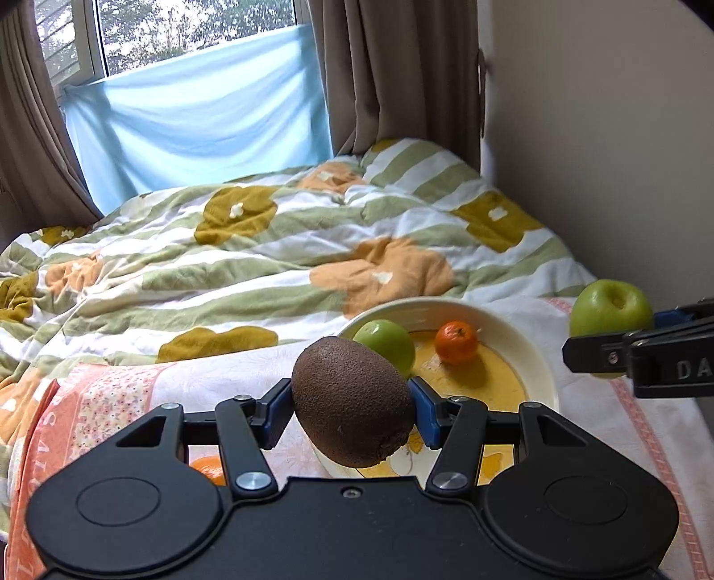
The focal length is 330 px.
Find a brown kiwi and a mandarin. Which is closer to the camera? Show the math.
Brown kiwi: at (353, 402), depth ≈ 12.1 cm
Mandarin: at (458, 341), depth ≈ 26.8 cm
Compare the depths: 12.1 < 26.8
Closer to the camera: brown kiwi
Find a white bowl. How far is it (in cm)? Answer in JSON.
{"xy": [531, 357], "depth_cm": 25.3}
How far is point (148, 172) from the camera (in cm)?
119.4
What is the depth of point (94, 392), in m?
0.290
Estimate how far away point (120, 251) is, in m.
0.828
